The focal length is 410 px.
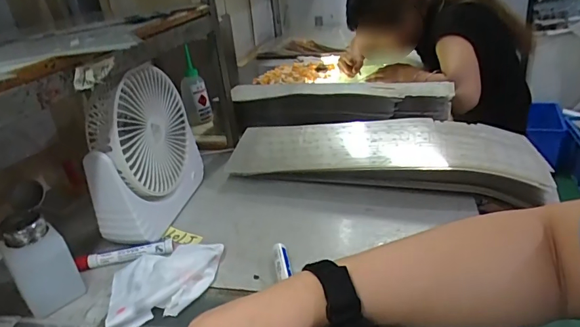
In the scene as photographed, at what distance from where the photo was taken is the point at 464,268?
317 mm

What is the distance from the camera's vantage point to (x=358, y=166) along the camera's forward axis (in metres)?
0.561

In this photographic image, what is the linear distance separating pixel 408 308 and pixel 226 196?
358mm

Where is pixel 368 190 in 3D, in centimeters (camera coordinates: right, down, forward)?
(10.9, 3.8, 57.7)

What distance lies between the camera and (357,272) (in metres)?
0.324

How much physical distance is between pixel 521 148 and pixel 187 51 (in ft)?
2.010

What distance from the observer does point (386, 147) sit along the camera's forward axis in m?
0.582

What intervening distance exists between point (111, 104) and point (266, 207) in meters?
0.242

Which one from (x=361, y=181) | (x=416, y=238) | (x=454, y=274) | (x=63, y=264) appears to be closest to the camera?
(x=454, y=274)

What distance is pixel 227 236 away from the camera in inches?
21.01

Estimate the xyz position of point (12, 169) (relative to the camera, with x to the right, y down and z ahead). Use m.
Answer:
(-0.436, 0.009, 0.653)

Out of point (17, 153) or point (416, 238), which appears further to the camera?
point (17, 153)

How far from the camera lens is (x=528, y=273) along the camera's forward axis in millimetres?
324

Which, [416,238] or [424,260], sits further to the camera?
[416,238]

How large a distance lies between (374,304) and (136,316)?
233mm

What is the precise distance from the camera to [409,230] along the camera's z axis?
500 millimetres

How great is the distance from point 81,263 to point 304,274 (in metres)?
0.303

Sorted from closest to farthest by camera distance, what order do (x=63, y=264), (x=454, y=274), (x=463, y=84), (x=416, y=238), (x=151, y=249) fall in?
(x=454, y=274), (x=416, y=238), (x=63, y=264), (x=151, y=249), (x=463, y=84)

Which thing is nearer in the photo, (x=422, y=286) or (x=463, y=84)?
(x=422, y=286)

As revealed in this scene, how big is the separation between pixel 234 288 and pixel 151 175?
17.9 cm

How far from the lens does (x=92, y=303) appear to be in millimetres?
445

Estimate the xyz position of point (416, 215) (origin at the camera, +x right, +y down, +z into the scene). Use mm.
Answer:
(160, 66, 523)

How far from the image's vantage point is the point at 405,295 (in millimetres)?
319
